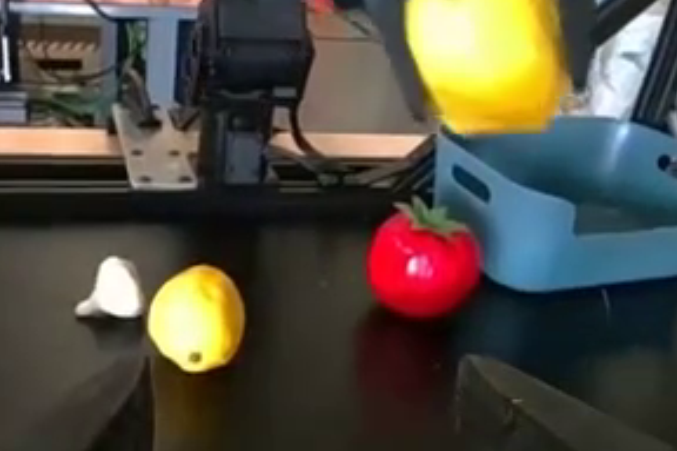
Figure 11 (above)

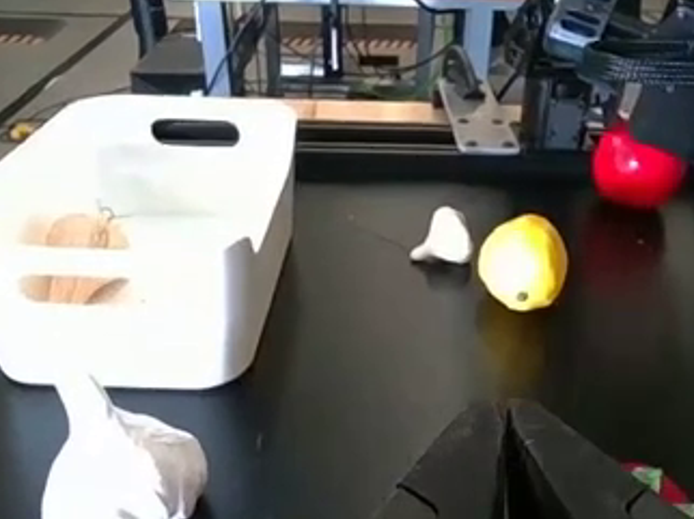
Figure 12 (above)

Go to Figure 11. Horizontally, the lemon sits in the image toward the left.
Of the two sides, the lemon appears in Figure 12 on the right.
